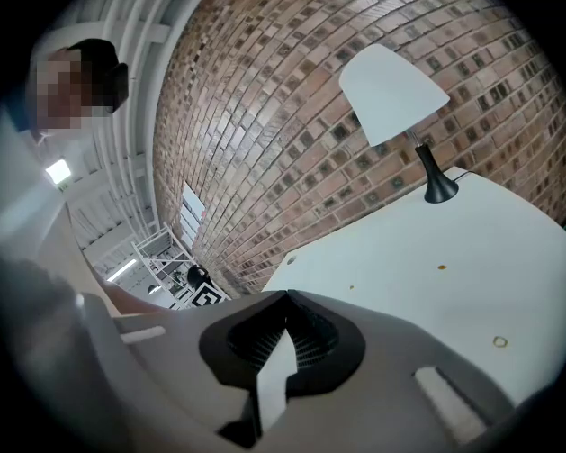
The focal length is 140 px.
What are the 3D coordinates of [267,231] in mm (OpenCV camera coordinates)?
(-86, 25, 757)

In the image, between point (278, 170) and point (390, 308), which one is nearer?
point (390, 308)

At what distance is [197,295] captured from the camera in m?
0.267

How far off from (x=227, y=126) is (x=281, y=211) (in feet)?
1.605

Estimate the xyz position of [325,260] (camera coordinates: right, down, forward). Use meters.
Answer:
(0.138, 0.112, 0.426)

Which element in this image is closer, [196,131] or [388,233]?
[388,233]

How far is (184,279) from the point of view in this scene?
69.62 inches

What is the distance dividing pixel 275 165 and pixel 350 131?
12.12 inches

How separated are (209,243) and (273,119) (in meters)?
1.238

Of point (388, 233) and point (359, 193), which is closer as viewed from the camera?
point (388, 233)

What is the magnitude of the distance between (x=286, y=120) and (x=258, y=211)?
44.6 cm

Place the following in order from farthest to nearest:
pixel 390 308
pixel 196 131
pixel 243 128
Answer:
pixel 196 131
pixel 243 128
pixel 390 308

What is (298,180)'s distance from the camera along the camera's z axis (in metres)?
0.523

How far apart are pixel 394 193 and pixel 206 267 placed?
220.6 cm

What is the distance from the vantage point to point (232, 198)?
0.763 metres

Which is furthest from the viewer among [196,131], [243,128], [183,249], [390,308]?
[183,249]

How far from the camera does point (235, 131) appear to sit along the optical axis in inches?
20.93

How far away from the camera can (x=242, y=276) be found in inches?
50.39

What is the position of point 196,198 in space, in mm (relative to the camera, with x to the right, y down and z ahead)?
(-690, -220, 973)

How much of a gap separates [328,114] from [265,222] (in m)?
0.564

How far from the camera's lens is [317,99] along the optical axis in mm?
335

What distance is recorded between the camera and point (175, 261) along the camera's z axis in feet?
5.659

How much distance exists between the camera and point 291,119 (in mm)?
408
